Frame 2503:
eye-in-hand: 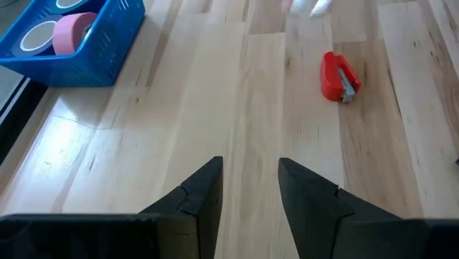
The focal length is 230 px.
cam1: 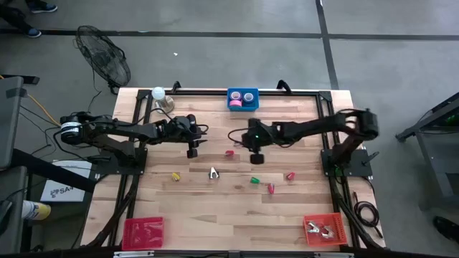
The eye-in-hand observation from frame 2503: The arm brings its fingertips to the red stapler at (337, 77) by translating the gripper 0.075 m to the right, 0.034 m up and 0.094 m forward.
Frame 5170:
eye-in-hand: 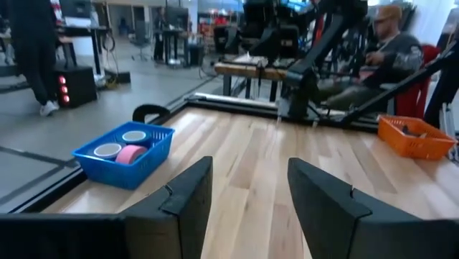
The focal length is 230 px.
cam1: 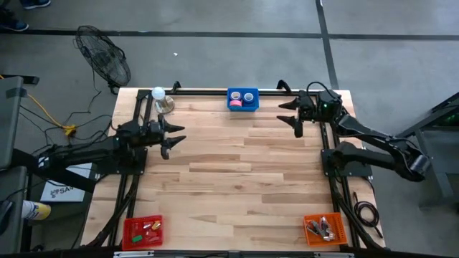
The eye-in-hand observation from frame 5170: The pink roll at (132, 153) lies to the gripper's left.
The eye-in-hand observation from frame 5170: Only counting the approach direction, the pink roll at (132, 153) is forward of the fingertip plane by 0.241 m.
